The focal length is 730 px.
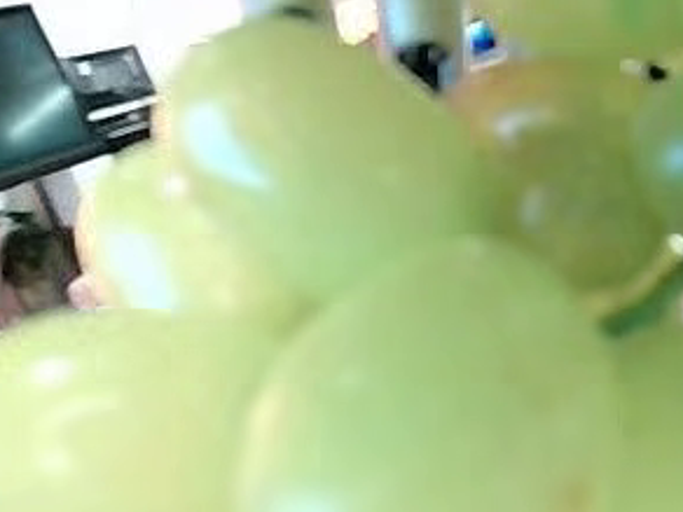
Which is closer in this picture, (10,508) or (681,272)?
(10,508)

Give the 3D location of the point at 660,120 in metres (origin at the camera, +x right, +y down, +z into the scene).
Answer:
(0.032, -0.014, 0.069)

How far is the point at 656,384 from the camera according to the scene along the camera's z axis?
7.7 cm

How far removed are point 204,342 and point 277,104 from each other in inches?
0.95

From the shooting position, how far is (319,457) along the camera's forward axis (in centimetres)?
6.2

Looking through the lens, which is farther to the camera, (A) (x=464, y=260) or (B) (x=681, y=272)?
(B) (x=681, y=272)

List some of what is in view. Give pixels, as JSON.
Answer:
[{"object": "grapes", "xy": [422, 454]}]

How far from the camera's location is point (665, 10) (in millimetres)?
70

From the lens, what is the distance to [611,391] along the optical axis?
7.4cm

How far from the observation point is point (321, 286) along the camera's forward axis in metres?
0.068

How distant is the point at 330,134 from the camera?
0.063m

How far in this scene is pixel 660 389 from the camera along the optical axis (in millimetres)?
77

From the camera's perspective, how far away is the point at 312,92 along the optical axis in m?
0.063

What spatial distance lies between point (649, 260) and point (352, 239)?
0.134ft

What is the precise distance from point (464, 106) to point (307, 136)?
0.072ft

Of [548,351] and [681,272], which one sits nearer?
[548,351]

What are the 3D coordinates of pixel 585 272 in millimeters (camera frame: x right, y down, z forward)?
(29, 2, 85)
